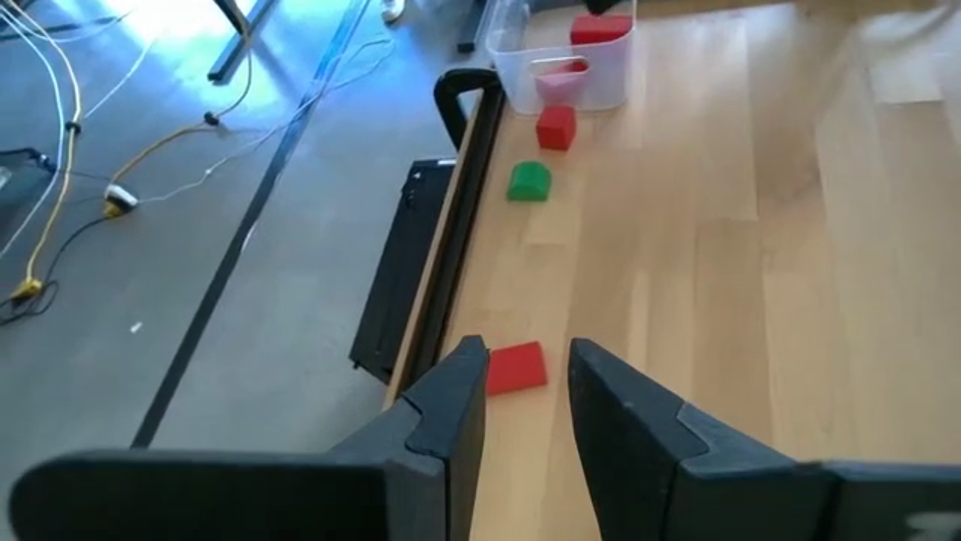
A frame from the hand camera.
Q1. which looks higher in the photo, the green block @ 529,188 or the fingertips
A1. In the photo, the green block @ 529,188 appears higher than the fingertips.

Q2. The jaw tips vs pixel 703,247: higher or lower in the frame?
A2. In the frame, the jaw tips appear lower than pixel 703,247.

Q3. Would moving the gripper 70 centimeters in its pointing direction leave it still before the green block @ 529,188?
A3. No

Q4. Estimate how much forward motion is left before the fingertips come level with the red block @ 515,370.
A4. Counting only the direction the gripper points, the red block @ 515,370 is ahead of the jaw tips by 223 millimeters.

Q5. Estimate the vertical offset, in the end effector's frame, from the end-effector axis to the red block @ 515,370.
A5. The up/down offset of the red block @ 515,370 from the tool axis, in the tool frame, is 135 millimeters down.

